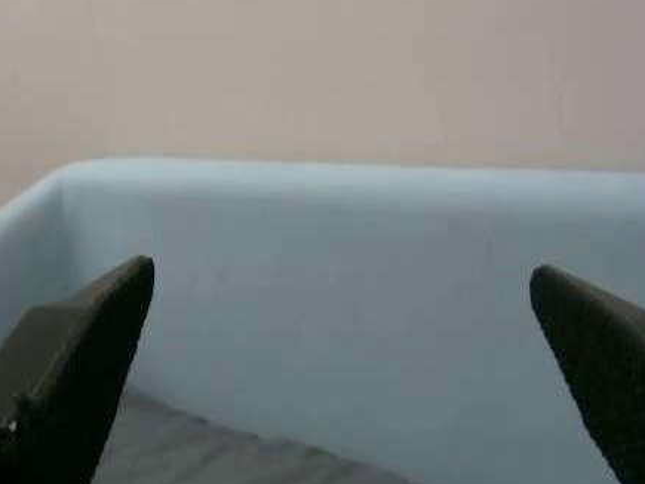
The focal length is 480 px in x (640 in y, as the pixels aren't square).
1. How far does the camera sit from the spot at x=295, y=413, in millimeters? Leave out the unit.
840
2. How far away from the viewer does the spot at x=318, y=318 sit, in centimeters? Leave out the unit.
81.0
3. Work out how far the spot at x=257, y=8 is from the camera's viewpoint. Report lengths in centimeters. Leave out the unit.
89.6
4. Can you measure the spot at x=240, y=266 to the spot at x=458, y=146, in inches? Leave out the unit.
16.0
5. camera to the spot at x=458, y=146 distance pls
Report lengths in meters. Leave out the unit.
0.812
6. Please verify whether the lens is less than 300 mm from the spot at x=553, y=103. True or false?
False.
